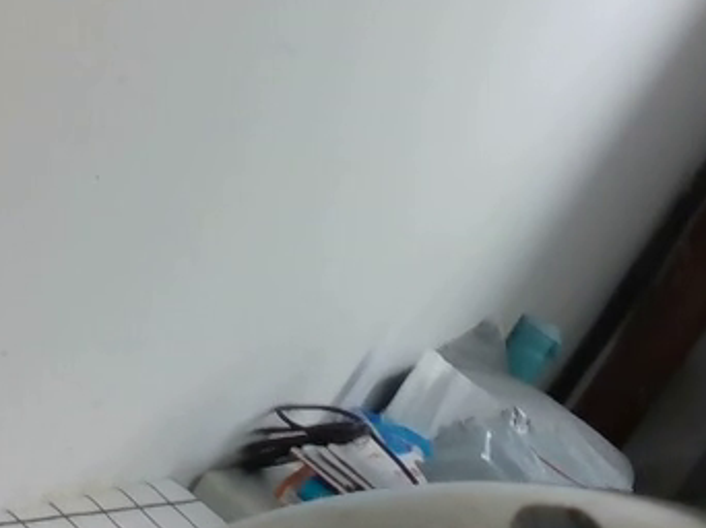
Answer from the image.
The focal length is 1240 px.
Estimate the distance between the camera and the point at <296, 225>. Round it.

~78 cm

Distance of the point at <155, 446> from the lens? Round it.

~82 cm

please estimate depth for the point at <3, 242>
Round it.

~54 cm

the point at <411, 368> vs the point at <166, 485>, which is further away

the point at <411, 368>

How far does the point at <368, 438> lie from the point of view of this shot? Round it.

~105 cm

I want to know how far the point at <589, 141> is from the camera. Round it.

~119 cm

If you measured straight from the point at <296, 225> to the point at <368, 438> with a ruler, what would you get? Round it.

~33 cm

